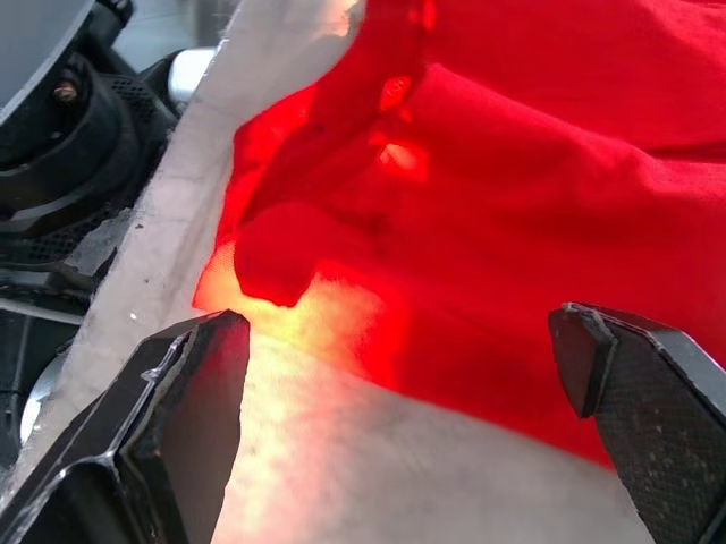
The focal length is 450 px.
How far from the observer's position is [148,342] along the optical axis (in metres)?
0.080

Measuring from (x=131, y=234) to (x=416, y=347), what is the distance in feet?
0.383

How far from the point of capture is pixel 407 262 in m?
0.137

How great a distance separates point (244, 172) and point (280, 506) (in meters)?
0.117

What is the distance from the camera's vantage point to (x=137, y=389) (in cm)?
6.6

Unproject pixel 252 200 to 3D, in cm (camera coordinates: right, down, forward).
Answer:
(-4.0, -2.6, 16.3)

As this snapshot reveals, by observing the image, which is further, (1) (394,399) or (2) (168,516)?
(1) (394,399)

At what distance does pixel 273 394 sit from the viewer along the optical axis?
130mm

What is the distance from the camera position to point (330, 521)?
117 mm

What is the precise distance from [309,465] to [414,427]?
3.1 cm

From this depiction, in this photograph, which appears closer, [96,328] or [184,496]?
[184,496]

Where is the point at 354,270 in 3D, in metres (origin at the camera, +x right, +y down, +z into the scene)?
(-0.002, 0.000, 0.137)

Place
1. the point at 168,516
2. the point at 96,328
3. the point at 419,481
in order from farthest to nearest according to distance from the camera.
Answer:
the point at 96,328
the point at 419,481
the point at 168,516

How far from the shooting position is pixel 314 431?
0.126 meters

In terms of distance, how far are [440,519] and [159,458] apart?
0.275 feet

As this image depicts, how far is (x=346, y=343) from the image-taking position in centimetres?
13.0

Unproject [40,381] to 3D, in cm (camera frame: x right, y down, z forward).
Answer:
(-19.6, 6.8, 26.7)

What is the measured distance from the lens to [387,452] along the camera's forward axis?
12.2 centimetres

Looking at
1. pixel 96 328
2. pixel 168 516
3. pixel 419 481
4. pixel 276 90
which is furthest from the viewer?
pixel 276 90

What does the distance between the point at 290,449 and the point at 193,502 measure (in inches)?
2.35

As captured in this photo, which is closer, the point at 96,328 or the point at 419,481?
the point at 419,481

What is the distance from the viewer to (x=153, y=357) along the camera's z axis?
0.073 m

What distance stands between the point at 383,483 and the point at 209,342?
7.0cm
